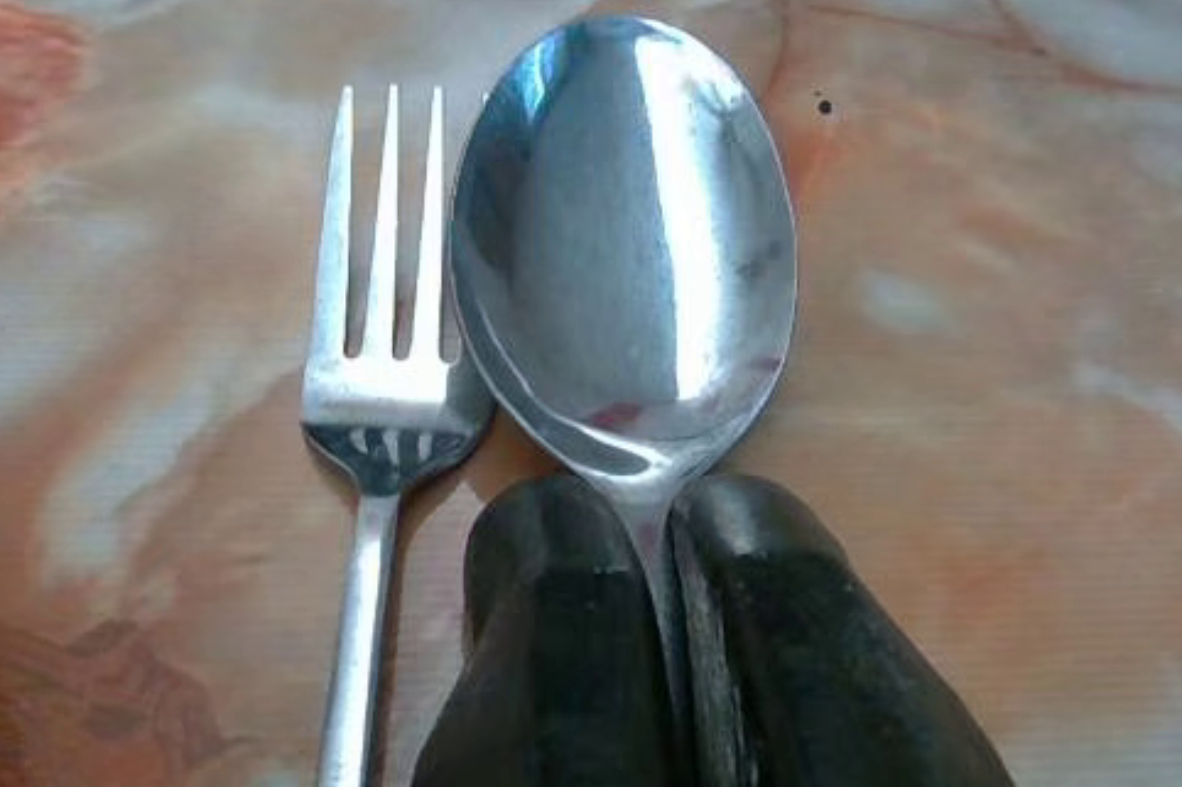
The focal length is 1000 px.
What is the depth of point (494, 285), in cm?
12.1
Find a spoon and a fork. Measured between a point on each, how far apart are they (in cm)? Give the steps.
Spoon: pixel (624, 221), depth: about 12.2 cm
Fork: pixel (388, 418), depth: about 11.2 cm
Offset in the image plane: about 3.8 cm
Depth offset = 12.2 - 11.2 = 1.0 cm
Straight-line distance = sqrt(offset in the image plane^2 + depth offset^2) = sqrt(3.8^2 + 1.0^2) = 3.9 cm
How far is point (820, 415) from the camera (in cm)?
11.9
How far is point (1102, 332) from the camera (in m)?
0.133
